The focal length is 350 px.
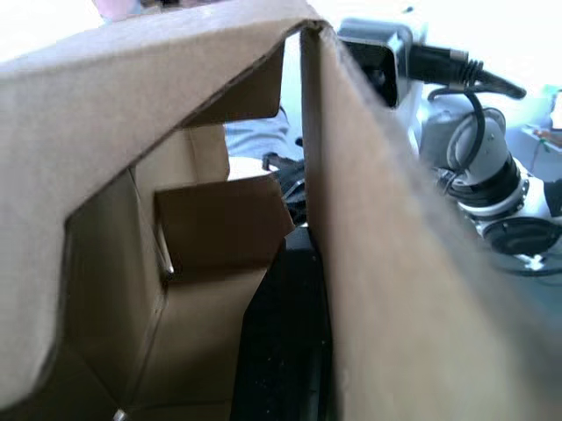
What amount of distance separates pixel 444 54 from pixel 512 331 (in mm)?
161

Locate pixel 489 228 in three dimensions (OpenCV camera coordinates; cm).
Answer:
(20.1, 1.9, 33.2)

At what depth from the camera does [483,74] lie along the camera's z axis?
0.16 m

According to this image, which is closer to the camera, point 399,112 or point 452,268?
point 452,268

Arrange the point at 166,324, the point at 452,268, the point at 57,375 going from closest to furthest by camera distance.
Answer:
the point at 452,268 < the point at 57,375 < the point at 166,324

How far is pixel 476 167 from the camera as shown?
0.930 ft

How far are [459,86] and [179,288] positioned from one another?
161mm

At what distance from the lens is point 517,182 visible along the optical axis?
305 millimetres

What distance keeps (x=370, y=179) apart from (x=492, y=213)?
327 millimetres

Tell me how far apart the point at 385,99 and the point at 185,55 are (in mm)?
154

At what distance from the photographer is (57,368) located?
9.1 centimetres

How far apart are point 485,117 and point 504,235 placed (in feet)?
0.43

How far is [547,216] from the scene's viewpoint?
316 mm

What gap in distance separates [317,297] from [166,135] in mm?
38

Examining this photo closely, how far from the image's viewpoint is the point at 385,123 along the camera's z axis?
49mm

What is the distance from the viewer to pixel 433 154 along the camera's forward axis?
276mm

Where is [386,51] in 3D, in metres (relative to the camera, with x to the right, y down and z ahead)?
(0.049, -0.073, 0.160)

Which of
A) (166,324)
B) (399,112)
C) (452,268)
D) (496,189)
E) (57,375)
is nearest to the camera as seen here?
(452,268)

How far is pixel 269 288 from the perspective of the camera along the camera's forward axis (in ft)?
0.22

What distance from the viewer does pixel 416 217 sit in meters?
0.04

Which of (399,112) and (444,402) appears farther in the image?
(399,112)

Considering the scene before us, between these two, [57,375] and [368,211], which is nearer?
[368,211]

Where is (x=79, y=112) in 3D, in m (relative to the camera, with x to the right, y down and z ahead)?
(-0.030, -0.014, 0.051)
